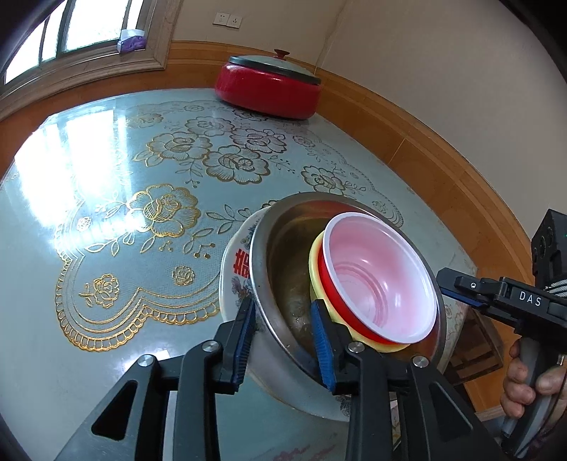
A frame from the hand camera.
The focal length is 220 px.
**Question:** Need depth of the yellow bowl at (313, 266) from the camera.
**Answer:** 13.9 cm

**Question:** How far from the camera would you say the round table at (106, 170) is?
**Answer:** 22.7 cm

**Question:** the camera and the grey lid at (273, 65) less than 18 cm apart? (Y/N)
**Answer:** N

